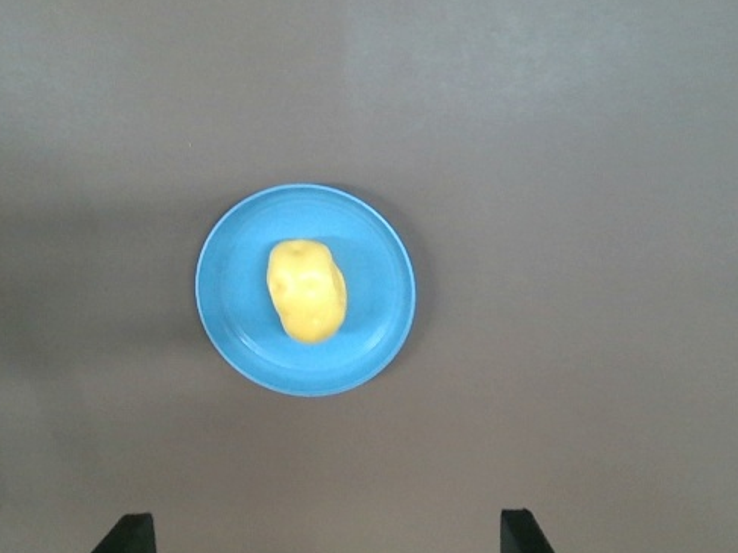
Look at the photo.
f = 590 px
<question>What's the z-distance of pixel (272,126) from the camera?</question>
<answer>Close to 19.9 in.</answer>
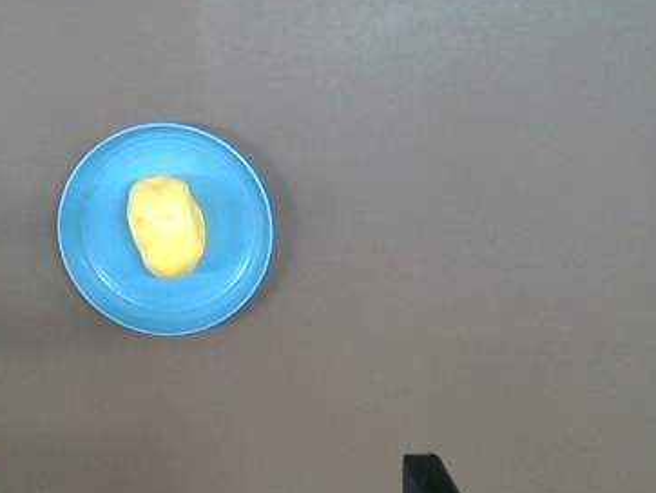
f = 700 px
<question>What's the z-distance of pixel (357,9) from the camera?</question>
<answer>Close to 24.1 in.</answer>
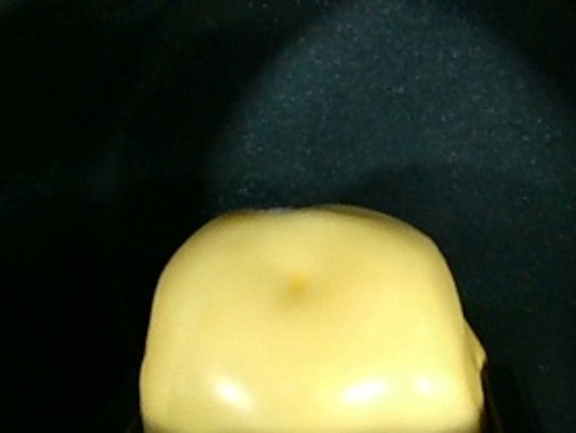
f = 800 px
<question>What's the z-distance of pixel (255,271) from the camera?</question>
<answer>Close to 5.4 in.</answer>
